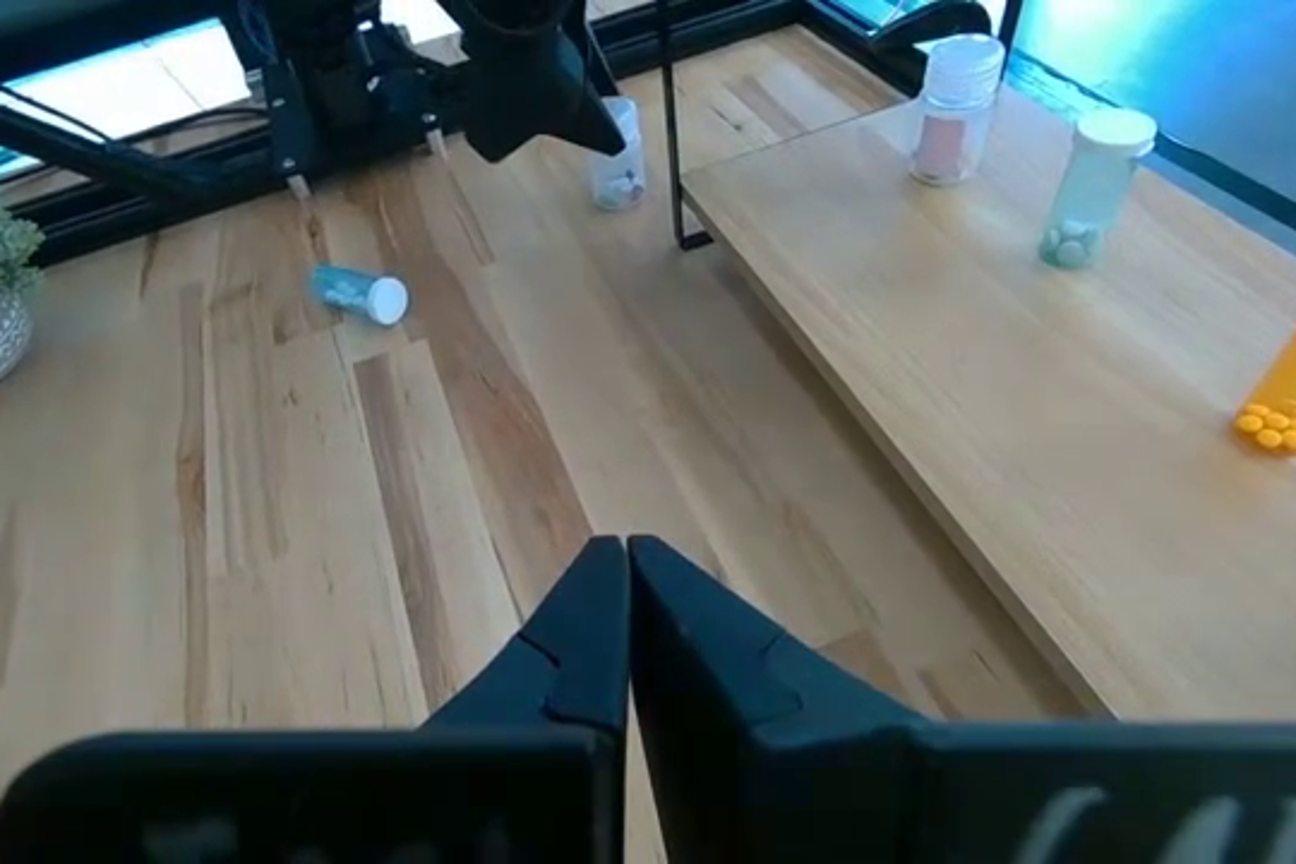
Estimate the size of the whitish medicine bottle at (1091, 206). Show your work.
Actual size ≈ 6.4 cm
Endpoints: (1073, 266), (1122, 111)
Size in the image = √((1122 - 1073)² + (266 - 111)²) = 163 px
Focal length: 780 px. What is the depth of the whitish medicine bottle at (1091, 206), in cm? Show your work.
Depth = focal length × actual size / size in the image = 780 × 6.4 / 163 = 30.6 cm
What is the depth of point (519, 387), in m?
0.412
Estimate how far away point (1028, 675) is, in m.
0.279
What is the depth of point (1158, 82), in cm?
197.0
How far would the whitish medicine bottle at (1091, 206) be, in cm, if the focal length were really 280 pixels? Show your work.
Depth = focal length × actual size / size in the image = 280 × 6.4 / 163 = 11.0 cm
